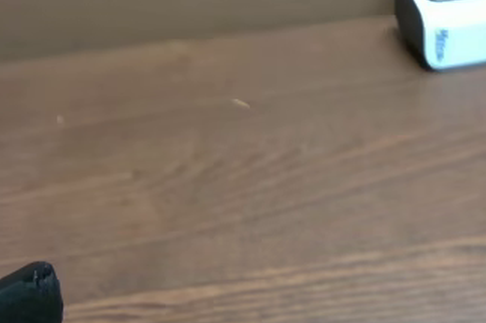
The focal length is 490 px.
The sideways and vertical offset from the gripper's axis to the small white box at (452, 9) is 13 centimetres to the right and 4 centimetres down.
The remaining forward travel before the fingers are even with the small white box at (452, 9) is 40 centimetres.
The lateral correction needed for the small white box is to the right.
